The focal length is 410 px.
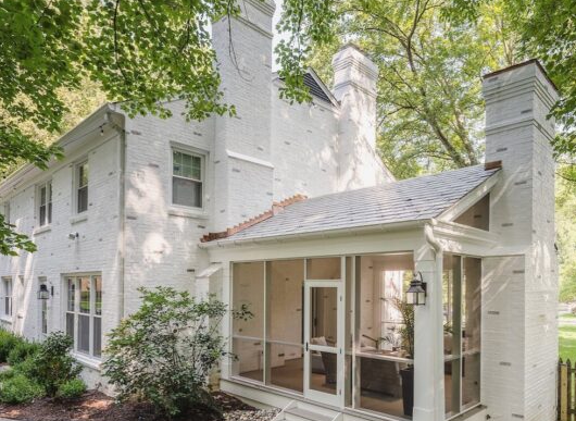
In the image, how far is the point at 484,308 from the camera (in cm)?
773

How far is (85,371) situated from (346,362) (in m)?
6.56

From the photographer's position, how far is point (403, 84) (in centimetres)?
1858

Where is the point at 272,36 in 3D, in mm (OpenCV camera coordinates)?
(-447, -4877, 11734)

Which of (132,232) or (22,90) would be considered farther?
(132,232)

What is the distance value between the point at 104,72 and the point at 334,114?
8.99m

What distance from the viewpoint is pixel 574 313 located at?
124 feet

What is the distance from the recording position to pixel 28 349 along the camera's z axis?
1147cm

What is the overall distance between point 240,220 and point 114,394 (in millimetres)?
4782

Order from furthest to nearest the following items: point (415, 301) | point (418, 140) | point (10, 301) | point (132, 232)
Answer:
point (418, 140), point (10, 301), point (132, 232), point (415, 301)

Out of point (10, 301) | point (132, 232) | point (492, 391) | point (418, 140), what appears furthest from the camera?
point (418, 140)

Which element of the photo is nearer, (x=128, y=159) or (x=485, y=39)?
(x=128, y=159)

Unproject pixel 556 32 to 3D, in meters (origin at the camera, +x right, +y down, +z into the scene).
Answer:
(5.05, -3.34, 7.93)

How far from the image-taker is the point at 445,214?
6.50 metres

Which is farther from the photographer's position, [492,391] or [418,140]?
[418,140]

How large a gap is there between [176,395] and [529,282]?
262 inches

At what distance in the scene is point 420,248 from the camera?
6.40 m

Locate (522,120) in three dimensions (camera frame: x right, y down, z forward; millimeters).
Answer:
(4346, -1671, 7786)

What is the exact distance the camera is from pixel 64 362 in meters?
8.92

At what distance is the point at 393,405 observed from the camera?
23.8 ft

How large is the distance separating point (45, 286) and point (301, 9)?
1014cm

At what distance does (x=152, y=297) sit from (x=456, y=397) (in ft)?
18.8

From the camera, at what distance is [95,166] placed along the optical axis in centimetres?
1020
